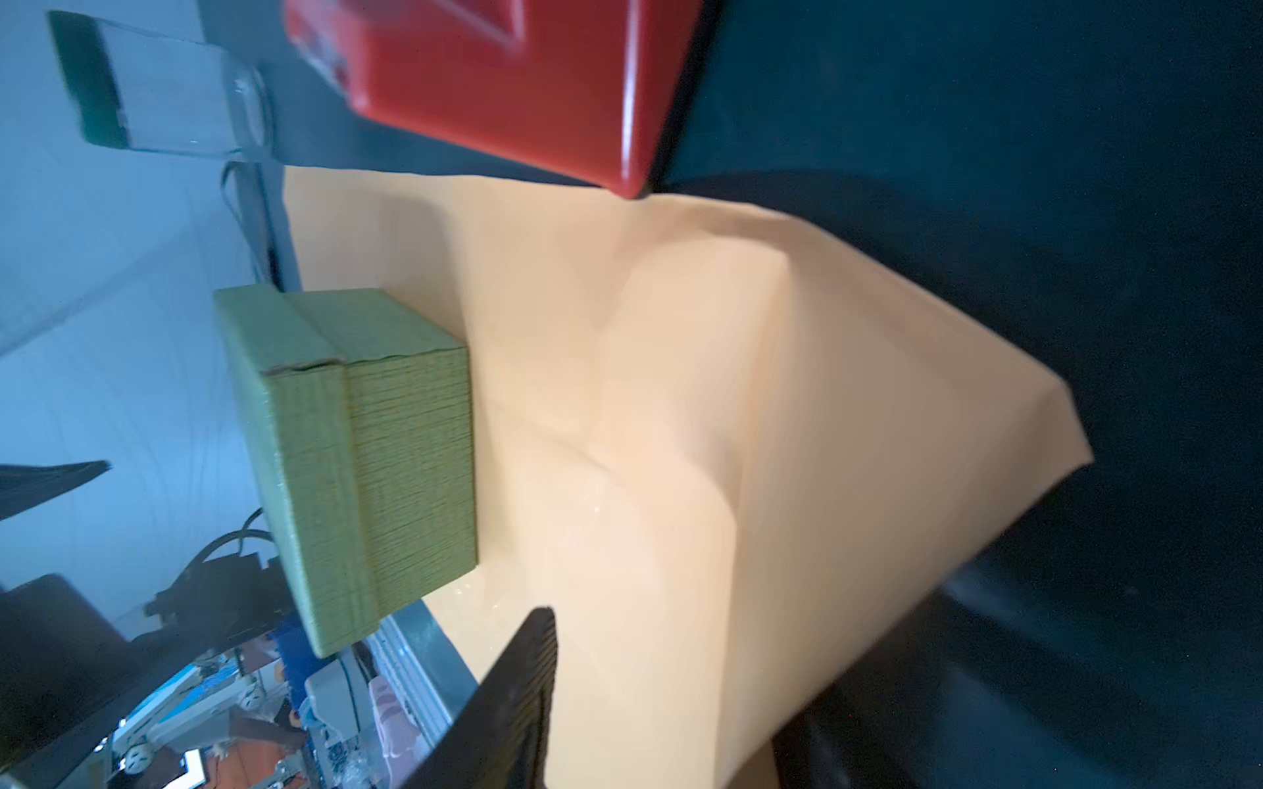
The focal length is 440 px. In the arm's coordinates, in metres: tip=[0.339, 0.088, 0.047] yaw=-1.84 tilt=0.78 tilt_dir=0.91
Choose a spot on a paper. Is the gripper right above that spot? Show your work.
Paper: pixel (760, 436)
Going straight down, the gripper lands at: (722, 571)
Offset right in the picture ≈ 0.010 m
Offset up in the picture ≈ 0.038 m
Picture right, in the arm's axes = (cos(yaw), sin(yaw)) = (cos(-1.84), sin(-1.84)) = (-0.266, -0.964)
Picture up, in the arm's axes = (-sin(yaw), cos(yaw)) = (0.964, -0.266)
Move = offset right · picture right + offset up · picture up = 0.010 · (-0.266, -0.964) + 0.038 · (0.964, -0.266) = (0.034, -0.020) m
Goal = tip + move = (0.339, 0.088) + (0.034, -0.020) = (0.373, 0.068) m
Distance to move = √(0.034² + (-0.020)²) = 0.039 m
Lined up (within 0.02 m)? 0.039 ≥ 0.02, so no
